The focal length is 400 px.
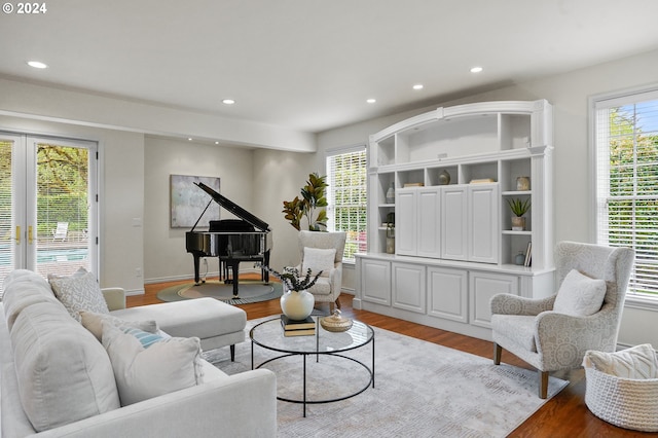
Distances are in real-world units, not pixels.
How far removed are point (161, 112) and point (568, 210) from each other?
16.7ft

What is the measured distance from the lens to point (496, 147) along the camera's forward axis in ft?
15.0

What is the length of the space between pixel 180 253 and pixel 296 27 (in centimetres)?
576

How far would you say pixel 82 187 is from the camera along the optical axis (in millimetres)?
5895

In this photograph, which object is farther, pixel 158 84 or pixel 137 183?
pixel 137 183

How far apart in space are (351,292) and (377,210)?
1636mm

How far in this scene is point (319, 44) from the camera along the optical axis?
349 centimetres

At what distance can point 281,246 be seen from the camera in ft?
26.3

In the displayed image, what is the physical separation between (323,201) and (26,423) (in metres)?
5.58

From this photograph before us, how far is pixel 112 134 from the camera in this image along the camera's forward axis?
6.10 m

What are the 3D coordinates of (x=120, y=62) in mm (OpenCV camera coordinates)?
(-2012, -1515, 3855)

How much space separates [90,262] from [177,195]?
210 centimetres

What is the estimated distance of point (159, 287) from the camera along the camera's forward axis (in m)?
7.02

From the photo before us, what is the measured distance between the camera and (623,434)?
7.72 feet

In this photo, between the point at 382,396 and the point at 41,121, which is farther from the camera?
the point at 41,121

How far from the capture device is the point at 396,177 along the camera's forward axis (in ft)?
17.6

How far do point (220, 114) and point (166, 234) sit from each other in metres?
2.92

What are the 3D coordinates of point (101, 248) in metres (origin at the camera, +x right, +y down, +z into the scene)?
(-3.43, 0.44, 6.02)

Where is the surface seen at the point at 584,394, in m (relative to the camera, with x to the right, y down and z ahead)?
(1.83, 1.25, 2.85)

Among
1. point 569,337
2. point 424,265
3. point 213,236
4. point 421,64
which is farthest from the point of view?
point 213,236

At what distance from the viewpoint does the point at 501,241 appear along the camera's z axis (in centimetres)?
430

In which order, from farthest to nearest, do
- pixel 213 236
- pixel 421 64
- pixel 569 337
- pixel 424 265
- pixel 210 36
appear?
pixel 213 236 → pixel 424 265 → pixel 421 64 → pixel 210 36 → pixel 569 337

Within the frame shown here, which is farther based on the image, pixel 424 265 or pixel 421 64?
pixel 424 265
